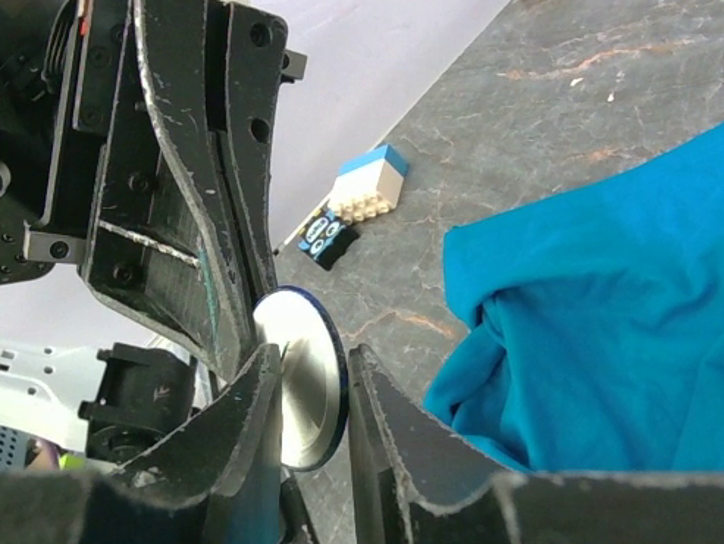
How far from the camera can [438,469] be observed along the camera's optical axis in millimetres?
77

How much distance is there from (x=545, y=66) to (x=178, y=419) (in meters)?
0.430

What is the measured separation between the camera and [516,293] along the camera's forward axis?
0.388m

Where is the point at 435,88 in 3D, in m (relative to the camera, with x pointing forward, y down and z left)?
(0.681, -0.193, -0.077)

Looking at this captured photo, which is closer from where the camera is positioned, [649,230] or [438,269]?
[649,230]

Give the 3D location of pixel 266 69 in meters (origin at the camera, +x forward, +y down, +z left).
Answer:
(0.203, -0.065, 0.031)

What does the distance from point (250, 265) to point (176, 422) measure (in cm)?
32.6

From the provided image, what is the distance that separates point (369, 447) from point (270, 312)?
6.9 cm

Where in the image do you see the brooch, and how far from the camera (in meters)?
[298,385], 0.142 meters

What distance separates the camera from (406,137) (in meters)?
0.668

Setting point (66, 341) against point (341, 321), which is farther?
point (66, 341)

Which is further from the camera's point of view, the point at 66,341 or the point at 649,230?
the point at 66,341

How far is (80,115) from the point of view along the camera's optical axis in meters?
0.191

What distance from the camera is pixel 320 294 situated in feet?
1.992

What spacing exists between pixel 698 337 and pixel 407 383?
0.662 ft

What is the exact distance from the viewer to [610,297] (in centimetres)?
36.2

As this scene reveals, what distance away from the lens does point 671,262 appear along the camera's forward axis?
35.9 cm

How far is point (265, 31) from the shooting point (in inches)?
8.13
